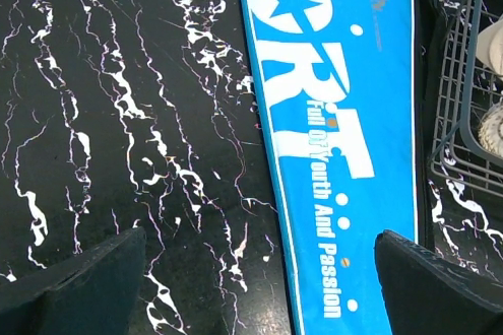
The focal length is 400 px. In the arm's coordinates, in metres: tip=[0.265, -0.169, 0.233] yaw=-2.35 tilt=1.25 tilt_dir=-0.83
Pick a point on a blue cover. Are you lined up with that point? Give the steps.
Blue cover: pixel (329, 6)
Going straight down, the gripper lands at: (223, 301)
Offset right in the picture ≈ 0.111 m
Offset up in the picture ≈ 0.347 m
Picture right, in the arm's axes = (cos(yaw), sin(yaw)) = (cos(-2.35), sin(-2.35)) = (-0.703, -0.711)
Picture up, in the arm's axes = (-sin(yaw), cos(yaw)) = (0.711, -0.703)
Move = offset right * picture right + offset up * picture up = 0.111 * (-0.703, -0.711) + 0.347 * (0.711, -0.703) = (0.169, -0.323) m
Target = tip + move = (0.265, -0.169) + (0.169, -0.323) = (0.434, -0.492) m
Distance to move = sqrt(0.169^2 + (-0.323)^2) = 0.365 m
Lined up (within 0.02 m)? 0.365 >= 0.02, so no
